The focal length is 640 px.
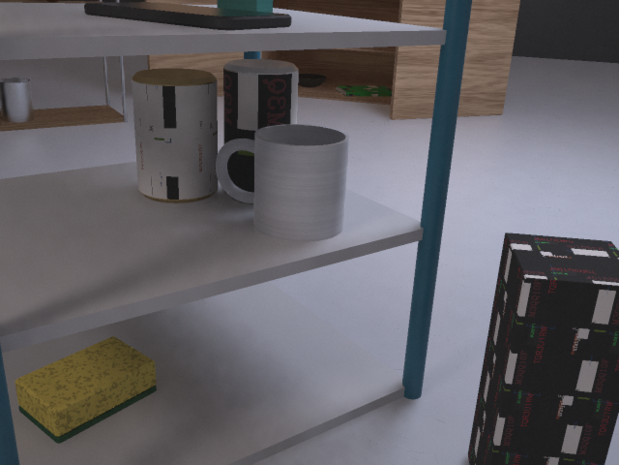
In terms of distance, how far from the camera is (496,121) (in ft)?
6.015

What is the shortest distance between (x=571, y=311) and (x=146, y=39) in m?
0.300

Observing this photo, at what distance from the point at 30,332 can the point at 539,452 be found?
33.9cm

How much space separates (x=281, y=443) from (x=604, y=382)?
0.839 feet

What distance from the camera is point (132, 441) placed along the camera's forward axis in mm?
521

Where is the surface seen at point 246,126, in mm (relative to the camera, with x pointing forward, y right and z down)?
(553, -55, -92)

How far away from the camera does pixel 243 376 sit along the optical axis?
2.005ft

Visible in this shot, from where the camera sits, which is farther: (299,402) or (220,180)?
(299,402)

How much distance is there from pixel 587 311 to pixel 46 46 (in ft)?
1.131

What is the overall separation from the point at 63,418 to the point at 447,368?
36.8 centimetres

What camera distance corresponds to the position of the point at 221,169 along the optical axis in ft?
1.761

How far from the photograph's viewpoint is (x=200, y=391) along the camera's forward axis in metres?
0.586

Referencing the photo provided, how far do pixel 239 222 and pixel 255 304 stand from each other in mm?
223

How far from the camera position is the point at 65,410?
509 millimetres

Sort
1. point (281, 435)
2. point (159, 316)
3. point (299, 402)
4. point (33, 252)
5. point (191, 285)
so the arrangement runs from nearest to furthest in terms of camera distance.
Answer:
point (191, 285), point (33, 252), point (281, 435), point (299, 402), point (159, 316)

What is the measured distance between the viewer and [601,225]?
3.516ft

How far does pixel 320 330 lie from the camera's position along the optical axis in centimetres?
69.5

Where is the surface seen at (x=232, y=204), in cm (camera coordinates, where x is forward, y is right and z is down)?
(58.0, -7.0, -2.5)

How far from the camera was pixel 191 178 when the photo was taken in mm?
570

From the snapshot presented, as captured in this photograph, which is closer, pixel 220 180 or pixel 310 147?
pixel 310 147

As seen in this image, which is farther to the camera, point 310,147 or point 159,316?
point 159,316

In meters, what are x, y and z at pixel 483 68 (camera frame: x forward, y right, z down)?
(1.832, 0.497, -0.469)

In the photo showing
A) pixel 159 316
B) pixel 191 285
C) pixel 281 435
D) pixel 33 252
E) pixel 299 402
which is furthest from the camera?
pixel 159 316
